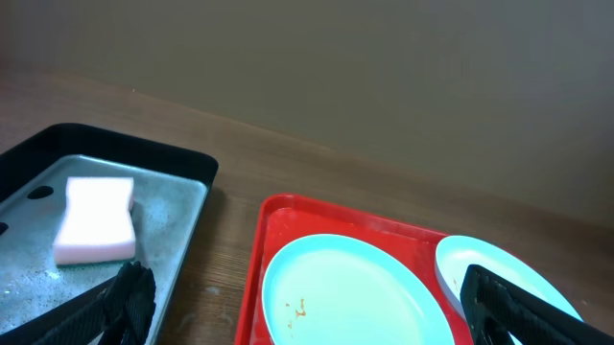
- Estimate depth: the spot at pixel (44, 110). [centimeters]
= 42.5
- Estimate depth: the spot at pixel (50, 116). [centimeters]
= 41.9
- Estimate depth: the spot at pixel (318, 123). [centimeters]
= 60.7
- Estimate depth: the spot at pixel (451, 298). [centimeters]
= 35.3
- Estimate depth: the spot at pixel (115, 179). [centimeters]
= 30.4
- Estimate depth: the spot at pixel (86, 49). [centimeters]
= 52.5
